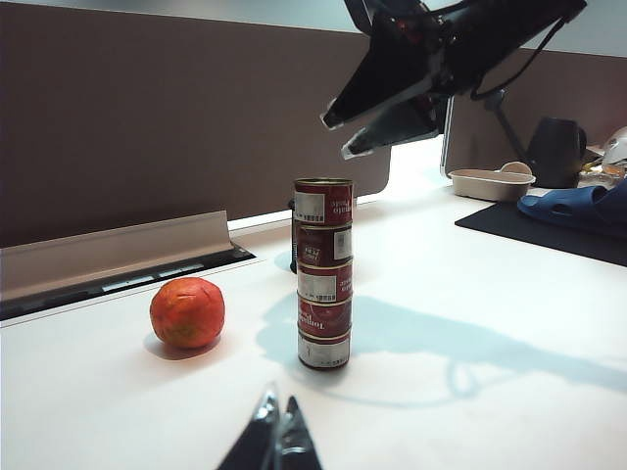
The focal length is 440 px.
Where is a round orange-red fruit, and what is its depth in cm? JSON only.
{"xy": [188, 304], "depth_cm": 42.8}
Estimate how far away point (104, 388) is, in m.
0.398
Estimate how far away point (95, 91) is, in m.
0.604
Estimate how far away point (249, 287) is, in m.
0.594
